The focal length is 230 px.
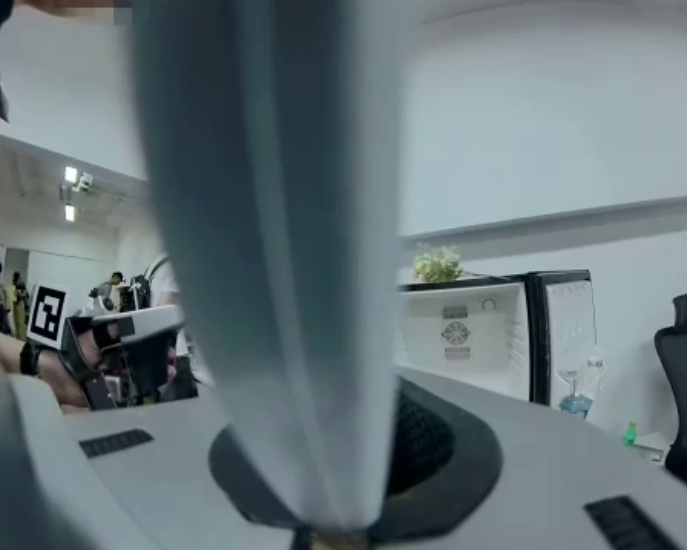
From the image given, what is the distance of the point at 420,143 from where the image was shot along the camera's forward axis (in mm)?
1099

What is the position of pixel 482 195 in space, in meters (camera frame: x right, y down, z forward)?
(0.652, -0.372, 0.940)

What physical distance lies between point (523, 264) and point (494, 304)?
17.59 inches

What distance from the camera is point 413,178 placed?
1123 mm

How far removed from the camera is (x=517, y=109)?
81.6 centimetres

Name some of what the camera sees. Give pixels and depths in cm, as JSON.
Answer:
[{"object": "shelf", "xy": [468, 337], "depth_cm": 72.6}]

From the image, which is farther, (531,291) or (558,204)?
(558,204)

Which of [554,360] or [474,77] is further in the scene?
[474,77]

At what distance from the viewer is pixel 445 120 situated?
3.356 ft

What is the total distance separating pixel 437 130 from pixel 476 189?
15.82 inches

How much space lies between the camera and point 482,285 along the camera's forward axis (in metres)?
0.550

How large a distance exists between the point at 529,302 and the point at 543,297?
4.0cm

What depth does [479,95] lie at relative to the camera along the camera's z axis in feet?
3.005

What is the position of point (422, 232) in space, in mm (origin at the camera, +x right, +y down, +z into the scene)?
(391, -212, 1092)

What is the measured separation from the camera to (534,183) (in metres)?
0.806

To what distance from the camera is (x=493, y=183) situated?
91.0cm

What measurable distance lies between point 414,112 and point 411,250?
2.677ft

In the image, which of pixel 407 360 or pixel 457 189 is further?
pixel 457 189
